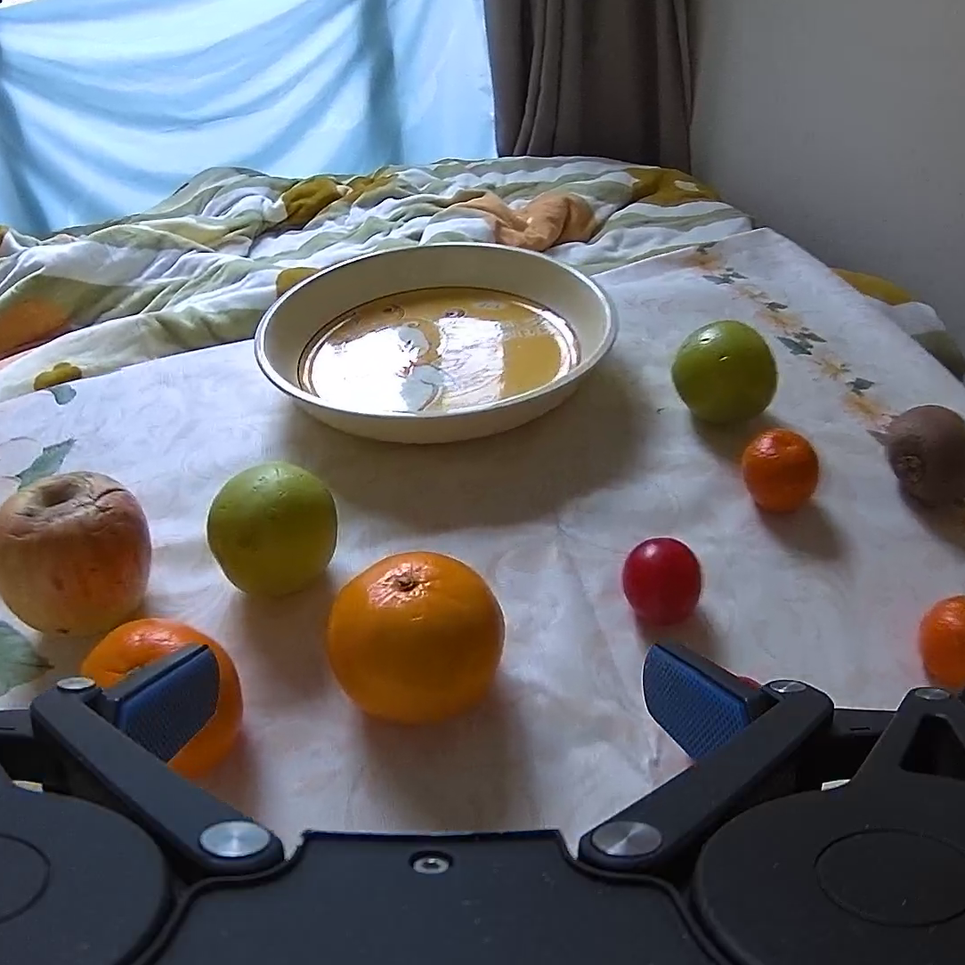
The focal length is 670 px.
A grasp on the green fruit at (275,515) requires a jaw opening of about 0.05 m.
Out of the cream bowl and the green fruit at (275,515), closest to the camera is the green fruit.
The physical width of the large orange at (418,624) comes out to 0.05 m.
Out of the red tomato and the large orange at (418,624), the one further from the camera is the red tomato.
